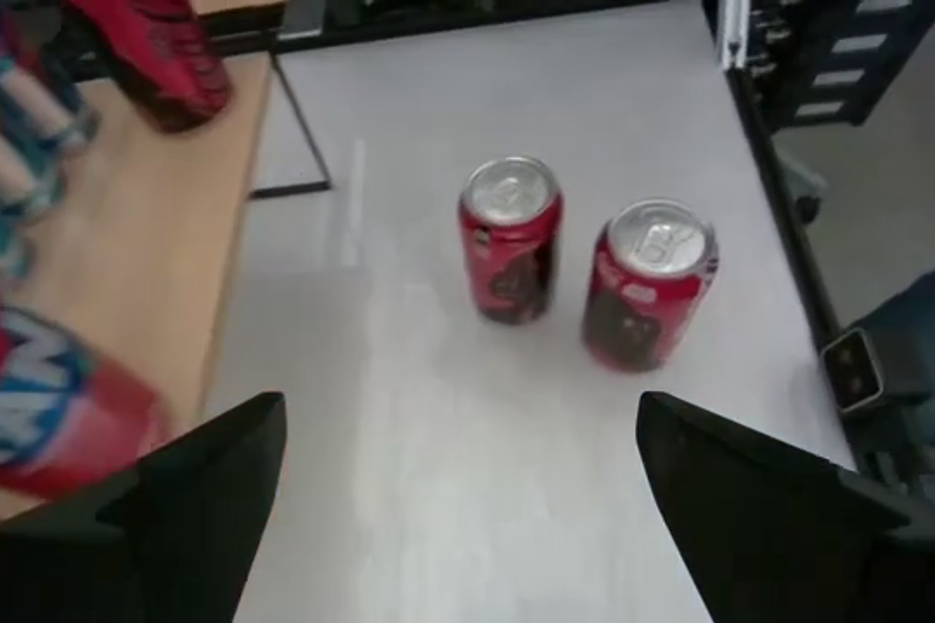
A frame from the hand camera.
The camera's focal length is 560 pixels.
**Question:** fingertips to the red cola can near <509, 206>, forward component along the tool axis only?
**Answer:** About 0.232 m

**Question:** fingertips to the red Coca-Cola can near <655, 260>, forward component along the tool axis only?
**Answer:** About 0.191 m

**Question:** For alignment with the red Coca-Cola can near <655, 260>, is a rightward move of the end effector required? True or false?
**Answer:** True

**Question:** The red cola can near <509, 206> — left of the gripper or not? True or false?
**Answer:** False

